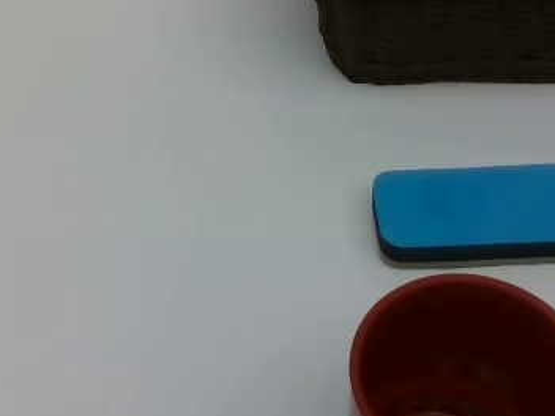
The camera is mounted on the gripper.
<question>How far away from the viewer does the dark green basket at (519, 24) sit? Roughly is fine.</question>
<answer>530 mm</answer>
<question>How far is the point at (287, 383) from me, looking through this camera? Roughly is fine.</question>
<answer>435 mm</answer>
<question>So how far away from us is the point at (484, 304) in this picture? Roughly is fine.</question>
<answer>377 mm</answer>
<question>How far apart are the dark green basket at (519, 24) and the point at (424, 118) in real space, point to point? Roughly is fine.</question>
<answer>72 mm</answer>
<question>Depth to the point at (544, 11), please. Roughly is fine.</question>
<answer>521 mm</answer>
